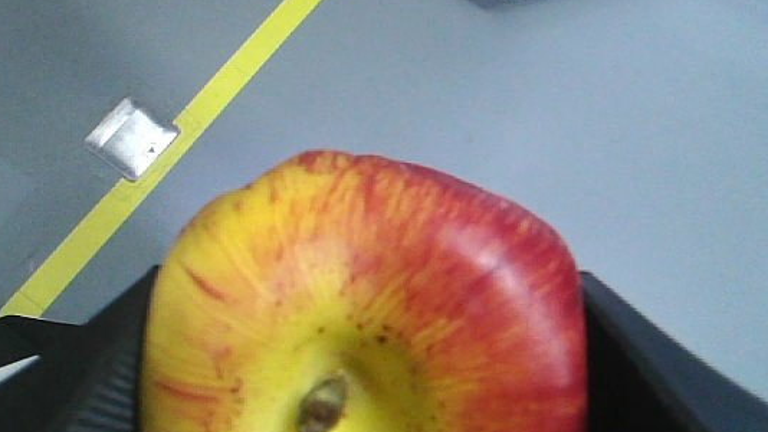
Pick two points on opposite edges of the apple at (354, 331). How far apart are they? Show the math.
Physical size: about 6.1 cm
Edge pixels: (145, 331), (583, 331)
Size in pixels = 583 - 145 = 438 px
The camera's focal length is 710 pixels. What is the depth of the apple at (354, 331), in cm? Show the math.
Depth = focal length * physical size / size in pixels = 710 * 6.1 / 438 = 9.9 cm
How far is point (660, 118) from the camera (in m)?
1.22
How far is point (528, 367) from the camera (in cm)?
9.3
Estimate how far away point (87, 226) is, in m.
1.12
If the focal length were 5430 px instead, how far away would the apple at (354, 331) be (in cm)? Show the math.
Depth = focal length * physical size / size in pixels = 5430 * 6.1 / 438 = 75.6 cm
